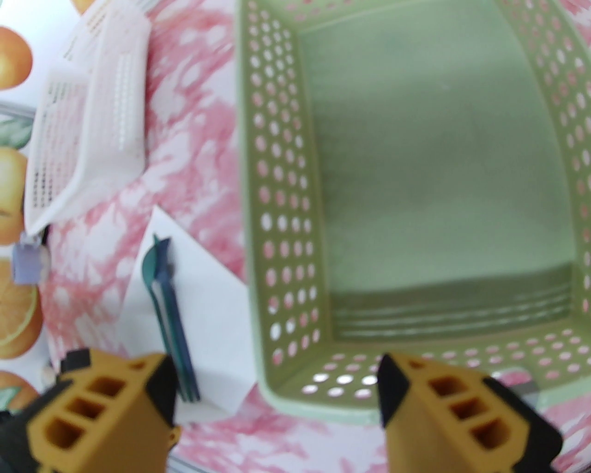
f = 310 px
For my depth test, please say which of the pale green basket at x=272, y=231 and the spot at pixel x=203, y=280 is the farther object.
The spot at pixel x=203, y=280.
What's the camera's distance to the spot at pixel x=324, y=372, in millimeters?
161 mm.
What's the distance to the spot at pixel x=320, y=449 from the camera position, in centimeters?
20.9 cm.
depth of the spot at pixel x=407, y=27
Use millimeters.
190 mm.
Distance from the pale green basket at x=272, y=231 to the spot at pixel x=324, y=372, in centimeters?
8.8 cm.
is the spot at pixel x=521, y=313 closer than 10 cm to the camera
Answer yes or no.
No.
